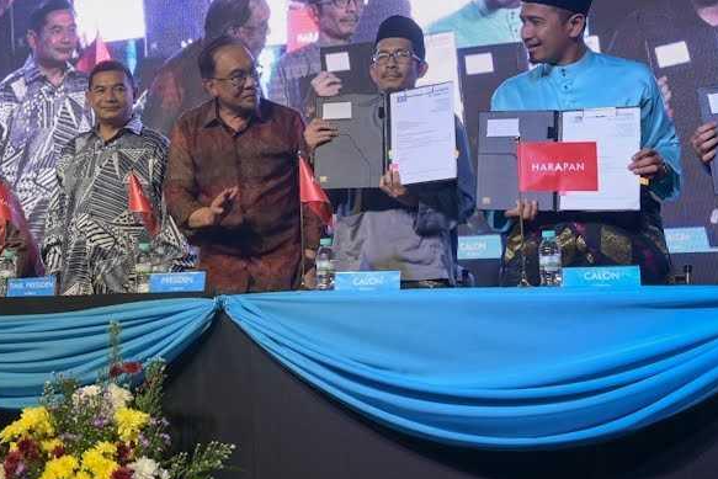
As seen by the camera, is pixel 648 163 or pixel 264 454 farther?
pixel 648 163

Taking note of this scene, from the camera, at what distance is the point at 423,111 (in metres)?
3.99

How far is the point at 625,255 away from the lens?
3.95 m

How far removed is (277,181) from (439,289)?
232 centimetres

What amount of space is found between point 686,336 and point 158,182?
3.21 m

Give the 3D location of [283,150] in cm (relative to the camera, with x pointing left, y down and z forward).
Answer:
(37, -43, 496)

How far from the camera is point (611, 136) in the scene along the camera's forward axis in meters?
3.63

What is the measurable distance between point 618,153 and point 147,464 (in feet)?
6.37

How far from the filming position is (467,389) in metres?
2.61

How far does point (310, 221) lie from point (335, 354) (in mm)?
2149

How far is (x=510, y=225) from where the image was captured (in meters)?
4.26

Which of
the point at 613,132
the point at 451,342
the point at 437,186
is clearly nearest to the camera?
the point at 451,342

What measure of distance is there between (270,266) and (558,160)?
1992 millimetres

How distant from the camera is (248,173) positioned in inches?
194

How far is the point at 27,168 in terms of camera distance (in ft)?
18.4

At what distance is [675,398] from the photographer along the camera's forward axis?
2456mm

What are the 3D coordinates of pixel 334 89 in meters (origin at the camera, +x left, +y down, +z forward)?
(0.12, -0.73, 4.94)

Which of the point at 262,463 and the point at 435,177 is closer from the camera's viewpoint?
the point at 262,463

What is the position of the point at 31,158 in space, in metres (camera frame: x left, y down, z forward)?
(1.86, -0.46, 5.61)

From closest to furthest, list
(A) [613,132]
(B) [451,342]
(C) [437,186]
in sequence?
1. (B) [451,342]
2. (A) [613,132]
3. (C) [437,186]

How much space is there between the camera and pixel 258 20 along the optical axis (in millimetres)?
5330

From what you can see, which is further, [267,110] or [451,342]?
[267,110]

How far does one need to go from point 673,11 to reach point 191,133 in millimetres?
2288
